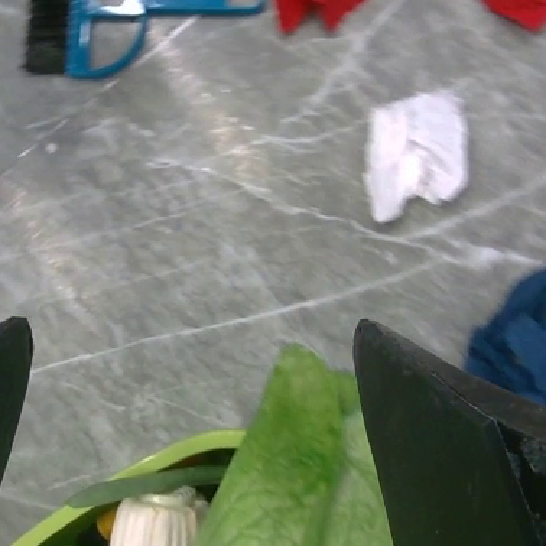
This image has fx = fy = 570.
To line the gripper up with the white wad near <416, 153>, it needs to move 12.7 cm to the right.
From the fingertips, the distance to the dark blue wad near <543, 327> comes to 25.9 cm.
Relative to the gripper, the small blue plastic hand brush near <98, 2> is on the left.
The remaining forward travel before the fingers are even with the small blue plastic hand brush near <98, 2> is 29.2 cm.
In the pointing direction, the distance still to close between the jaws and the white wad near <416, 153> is 18.7 cm.
